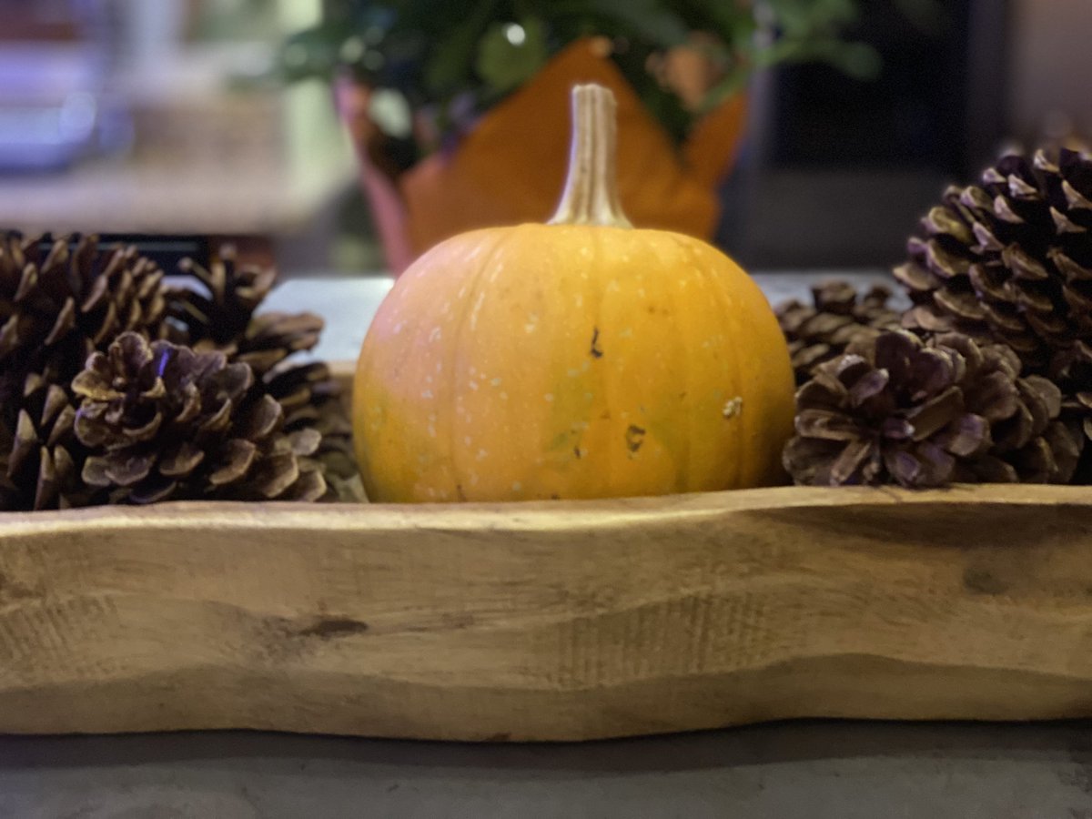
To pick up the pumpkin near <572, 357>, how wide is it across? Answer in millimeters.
Roughly 129 mm.
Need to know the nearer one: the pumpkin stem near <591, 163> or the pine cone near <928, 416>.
The pine cone.
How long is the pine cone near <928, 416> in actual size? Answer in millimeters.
Roughly 81 mm.
